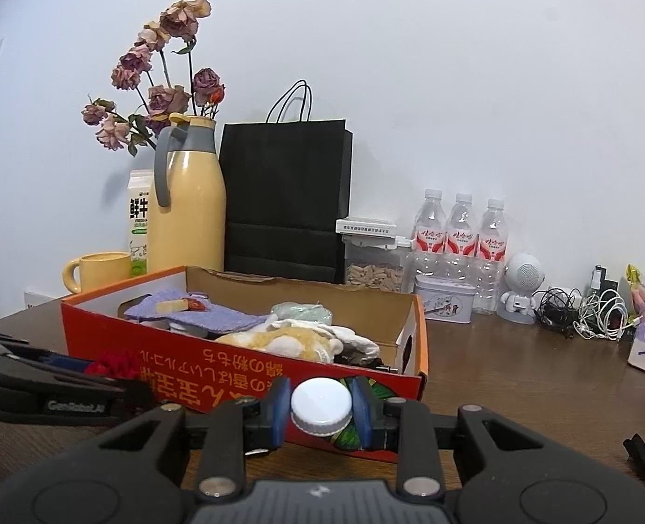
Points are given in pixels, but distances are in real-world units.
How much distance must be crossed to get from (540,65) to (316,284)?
70.0 centimetres

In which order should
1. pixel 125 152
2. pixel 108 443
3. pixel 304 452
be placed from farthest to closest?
pixel 125 152 → pixel 304 452 → pixel 108 443

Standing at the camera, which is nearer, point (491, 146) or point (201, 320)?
point (201, 320)

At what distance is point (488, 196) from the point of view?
64.2cm

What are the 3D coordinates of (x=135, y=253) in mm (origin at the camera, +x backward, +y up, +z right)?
(-625, 25, -375)

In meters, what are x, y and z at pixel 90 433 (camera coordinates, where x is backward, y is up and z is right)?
(-0.191, -0.121, -0.173)

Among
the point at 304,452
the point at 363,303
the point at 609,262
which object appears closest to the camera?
the point at 304,452

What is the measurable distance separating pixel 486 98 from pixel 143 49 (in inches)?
26.76

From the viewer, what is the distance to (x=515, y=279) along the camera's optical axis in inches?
23.25

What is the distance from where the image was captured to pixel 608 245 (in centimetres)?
58.3

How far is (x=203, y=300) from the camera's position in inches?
14.91

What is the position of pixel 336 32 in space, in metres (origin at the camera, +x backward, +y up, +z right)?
(-0.659, 0.522, 0.032)

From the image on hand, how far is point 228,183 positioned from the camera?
2.126 ft

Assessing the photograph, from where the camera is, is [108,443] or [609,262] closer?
[108,443]

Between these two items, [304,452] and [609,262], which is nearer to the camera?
[304,452]

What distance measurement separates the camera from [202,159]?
1.732ft

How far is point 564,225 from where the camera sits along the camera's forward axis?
608mm

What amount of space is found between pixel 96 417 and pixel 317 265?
50.0 cm

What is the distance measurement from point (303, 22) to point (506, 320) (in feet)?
2.555

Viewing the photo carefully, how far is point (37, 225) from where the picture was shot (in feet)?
3.071

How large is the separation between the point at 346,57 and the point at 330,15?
0.422 ft

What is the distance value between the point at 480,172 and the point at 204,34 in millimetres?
748

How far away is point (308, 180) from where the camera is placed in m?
0.603
